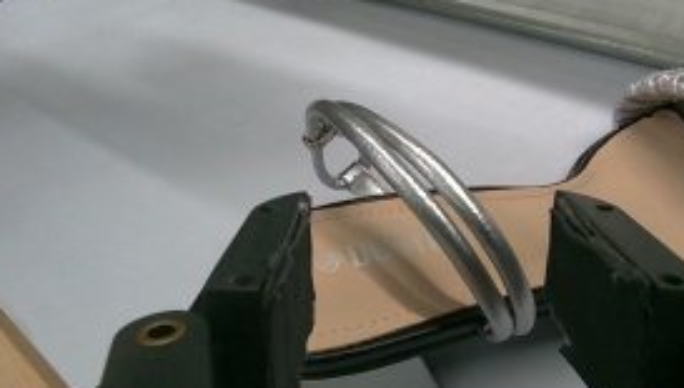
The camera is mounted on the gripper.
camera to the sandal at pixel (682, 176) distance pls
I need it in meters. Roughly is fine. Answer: ~0.19 meters
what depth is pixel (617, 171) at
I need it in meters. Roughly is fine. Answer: ~0.20 meters
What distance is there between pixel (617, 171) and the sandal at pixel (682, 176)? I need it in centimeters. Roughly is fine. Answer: ~2 centimeters
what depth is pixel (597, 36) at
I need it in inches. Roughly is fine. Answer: ~11 inches
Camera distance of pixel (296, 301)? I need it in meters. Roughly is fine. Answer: ~0.08 meters
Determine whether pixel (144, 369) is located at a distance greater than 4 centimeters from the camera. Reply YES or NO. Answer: YES
